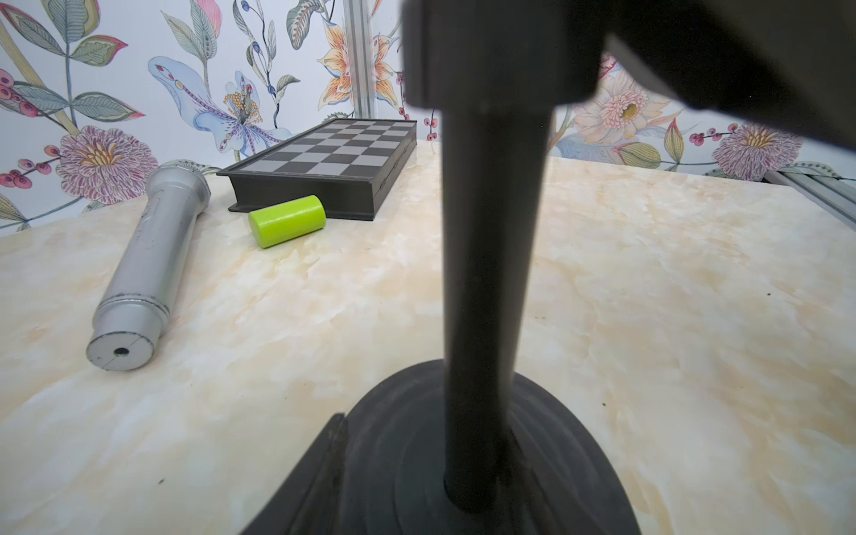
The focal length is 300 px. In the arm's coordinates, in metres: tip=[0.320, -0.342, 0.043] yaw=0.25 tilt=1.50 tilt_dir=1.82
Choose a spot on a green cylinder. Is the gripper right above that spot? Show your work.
Green cylinder: pixel (295, 218)
Where the gripper would land: (424, 493)
Error right in the image ≈ -0.110 m
Error up in the image ≈ 0.185 m
Image right, in the arm's axes = (cos(yaw), sin(yaw)) = (cos(0.25), sin(0.25)) = (0.969, 0.247)
Image up, in the arm's axes = (-sin(yaw), cos(yaw)) = (-0.247, 0.969)
Move = error right × image right + error up × image up = -0.110 × (0.969, 0.247) + 0.185 × (-0.247, 0.969) = (-0.152, 0.152) m
Target = tip + move = (0.320, -0.342) + (-0.152, 0.152) = (0.168, -0.190) m
Distance to move = √((-0.152)² + 0.152²) = 0.215 m
Lined up (within 0.02 m)? 0.215 ≥ 0.02, so no
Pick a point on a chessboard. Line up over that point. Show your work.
Chessboard: pixel (340, 162)
Where the gripper would land: (424, 493)
Error right in the image ≈ -0.092 m
Error up in the image ≈ 0.284 m
Image right, in the arm's axes = (cos(yaw), sin(yaw)) = (cos(0.25), sin(0.25)) = (0.969, 0.247)
Image up, in the arm's axes = (-sin(yaw), cos(yaw)) = (-0.247, 0.969)
Move = error right × image right + error up × image up = -0.092 × (0.969, 0.247) + 0.284 × (-0.247, 0.969) = (-0.159, 0.252) m
Target = tip + move = (0.320, -0.342) + (-0.159, 0.252) = (0.161, -0.090) m
Distance to move = √((-0.159)² + 0.252²) = 0.298 m
Already lined up (within 0.02 m)? 0.298 ≥ 0.02, so no
